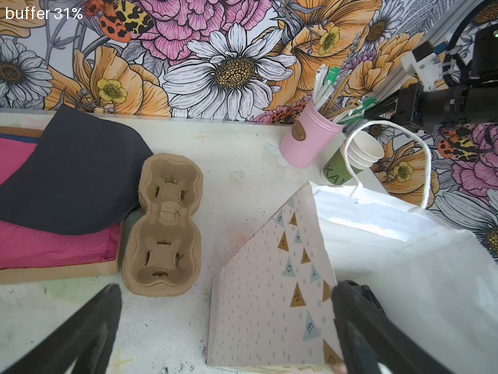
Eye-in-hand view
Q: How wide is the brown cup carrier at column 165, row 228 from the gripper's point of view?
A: 3.7 inches.
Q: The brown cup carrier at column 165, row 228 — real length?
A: 8.5 inches.
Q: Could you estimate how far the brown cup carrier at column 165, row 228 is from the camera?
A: 13.3 inches.
